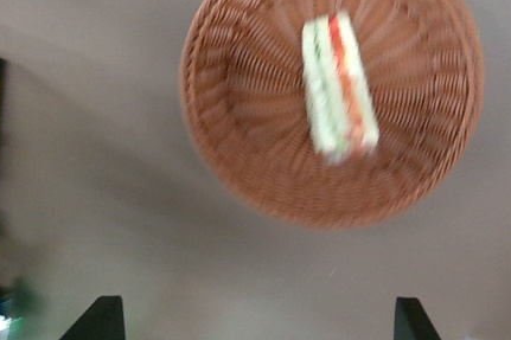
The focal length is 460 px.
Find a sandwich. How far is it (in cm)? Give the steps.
Position in the image: (338, 90)
Edge pixels: (306, 95), (365, 80)
Size in the image = √((365 − 306)² + (95 − 80)²) = 61 px
Physical size ≈ 5.4 cm
Distance = focal length × physical size ÷ size in the image = 460 × 5.4 ÷ 61 = 40.7 cm
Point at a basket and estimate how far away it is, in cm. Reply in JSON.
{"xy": [235, 138], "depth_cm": 50.7}
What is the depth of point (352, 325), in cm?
61.9
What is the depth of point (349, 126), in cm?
38.7
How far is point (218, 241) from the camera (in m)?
0.59
